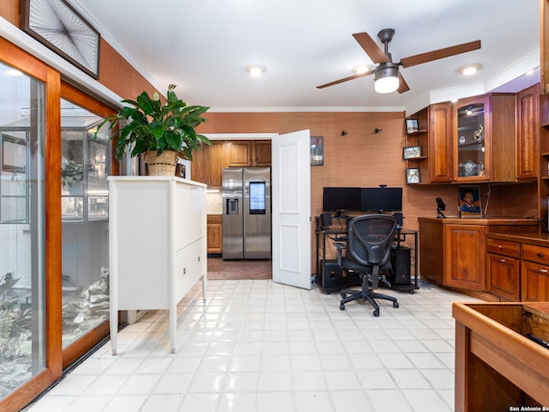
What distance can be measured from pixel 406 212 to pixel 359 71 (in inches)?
80.8

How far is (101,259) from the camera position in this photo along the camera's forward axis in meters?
2.35

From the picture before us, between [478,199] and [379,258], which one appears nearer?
[379,258]

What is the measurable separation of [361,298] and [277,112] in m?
2.73

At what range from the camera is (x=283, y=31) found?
2.12 meters

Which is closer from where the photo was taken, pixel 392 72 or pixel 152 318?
pixel 392 72

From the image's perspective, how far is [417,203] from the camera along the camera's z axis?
148 inches

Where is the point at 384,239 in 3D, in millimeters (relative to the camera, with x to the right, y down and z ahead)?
(1120, 342, 2678)

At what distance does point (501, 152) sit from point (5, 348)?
4.59 metres

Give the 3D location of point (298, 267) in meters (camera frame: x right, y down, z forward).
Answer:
(0.32, 0.81, 3.50)

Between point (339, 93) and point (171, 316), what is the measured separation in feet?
9.93

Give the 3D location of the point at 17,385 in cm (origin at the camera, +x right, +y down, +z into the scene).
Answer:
(-139, 97, 151)

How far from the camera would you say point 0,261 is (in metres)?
1.51

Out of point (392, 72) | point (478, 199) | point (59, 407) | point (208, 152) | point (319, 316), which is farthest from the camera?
point (208, 152)

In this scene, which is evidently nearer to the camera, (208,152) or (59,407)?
(59,407)

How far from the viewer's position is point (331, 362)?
1.85 meters

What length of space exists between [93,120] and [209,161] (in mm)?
3296

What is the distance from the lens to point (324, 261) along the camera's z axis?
3347 mm

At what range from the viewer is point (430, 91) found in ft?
10.8

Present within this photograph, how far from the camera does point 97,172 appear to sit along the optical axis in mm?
2275

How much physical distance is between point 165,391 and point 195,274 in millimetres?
1071

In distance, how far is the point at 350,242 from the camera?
8.94ft

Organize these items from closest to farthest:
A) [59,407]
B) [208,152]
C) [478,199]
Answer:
[59,407], [478,199], [208,152]
